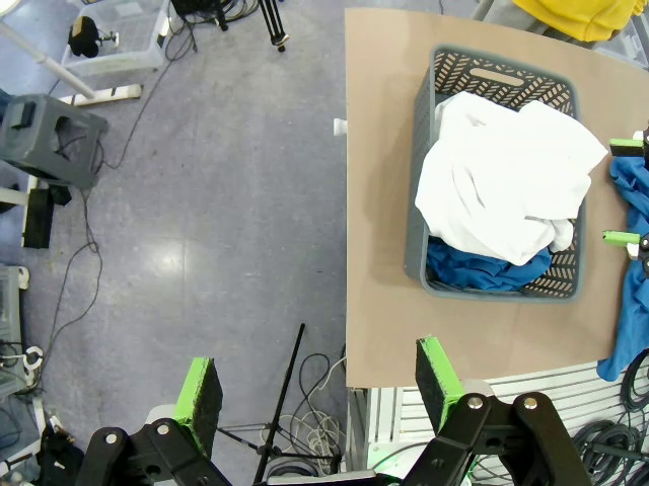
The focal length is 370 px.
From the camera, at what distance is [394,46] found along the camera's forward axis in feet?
1.680

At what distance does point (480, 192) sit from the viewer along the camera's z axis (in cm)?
33.8

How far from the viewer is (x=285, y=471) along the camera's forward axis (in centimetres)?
128.4

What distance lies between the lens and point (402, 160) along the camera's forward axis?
507 mm

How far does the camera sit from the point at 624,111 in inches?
20.09

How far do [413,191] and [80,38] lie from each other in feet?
5.417

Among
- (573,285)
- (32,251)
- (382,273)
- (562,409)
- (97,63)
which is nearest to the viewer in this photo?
(573,285)

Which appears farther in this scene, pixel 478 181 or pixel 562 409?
pixel 562 409

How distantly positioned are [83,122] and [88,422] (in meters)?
1.376

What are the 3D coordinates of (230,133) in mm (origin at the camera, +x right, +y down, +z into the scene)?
(-370, -450, 1390)

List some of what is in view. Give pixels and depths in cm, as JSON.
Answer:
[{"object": "basket", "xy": [418, 232], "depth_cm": 40.9}]

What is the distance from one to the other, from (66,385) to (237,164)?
1334mm

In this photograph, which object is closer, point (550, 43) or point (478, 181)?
point (478, 181)

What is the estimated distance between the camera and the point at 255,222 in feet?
4.524

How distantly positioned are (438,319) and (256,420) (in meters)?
1.134

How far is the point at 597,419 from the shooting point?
0.638m

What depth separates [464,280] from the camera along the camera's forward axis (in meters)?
0.438

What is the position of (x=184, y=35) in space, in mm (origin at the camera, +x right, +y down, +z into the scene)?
(-639, -962, 1408)
